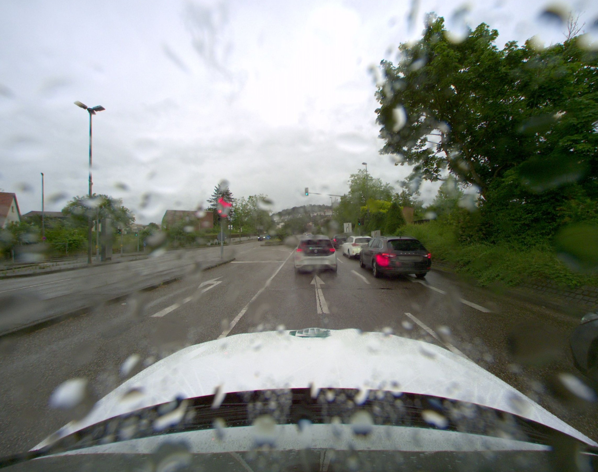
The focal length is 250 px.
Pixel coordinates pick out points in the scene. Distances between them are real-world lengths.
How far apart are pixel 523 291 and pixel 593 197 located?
363 centimetres

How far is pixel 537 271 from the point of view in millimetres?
6401

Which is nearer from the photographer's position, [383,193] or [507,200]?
[507,200]

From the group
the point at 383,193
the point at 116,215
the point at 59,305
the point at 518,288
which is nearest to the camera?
the point at 59,305

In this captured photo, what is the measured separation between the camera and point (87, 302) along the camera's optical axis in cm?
577

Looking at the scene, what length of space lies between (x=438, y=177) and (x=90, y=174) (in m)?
21.1

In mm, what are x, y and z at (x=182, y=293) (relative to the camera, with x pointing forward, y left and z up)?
(6980, 3156, -1532)

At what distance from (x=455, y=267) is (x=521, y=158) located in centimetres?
464

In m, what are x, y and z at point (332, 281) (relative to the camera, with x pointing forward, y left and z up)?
(8.31, -1.11, -1.48)

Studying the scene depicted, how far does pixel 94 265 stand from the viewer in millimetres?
15773

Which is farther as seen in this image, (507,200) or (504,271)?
(507,200)

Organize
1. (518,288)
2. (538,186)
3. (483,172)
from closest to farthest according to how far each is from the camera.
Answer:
(518,288), (538,186), (483,172)

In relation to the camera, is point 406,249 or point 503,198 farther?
point 503,198

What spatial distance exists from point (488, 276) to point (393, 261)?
9.02ft

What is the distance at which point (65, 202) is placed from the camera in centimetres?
6625

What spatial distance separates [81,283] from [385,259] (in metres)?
10.7

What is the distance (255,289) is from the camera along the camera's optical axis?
728cm

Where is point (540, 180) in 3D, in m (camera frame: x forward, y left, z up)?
(7.90, -7.75, 1.76)

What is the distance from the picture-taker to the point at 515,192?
830 cm

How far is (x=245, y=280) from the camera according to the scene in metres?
8.84

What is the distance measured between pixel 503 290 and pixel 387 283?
9.68ft

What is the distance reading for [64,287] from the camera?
8473mm

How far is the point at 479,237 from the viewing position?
10.1 metres
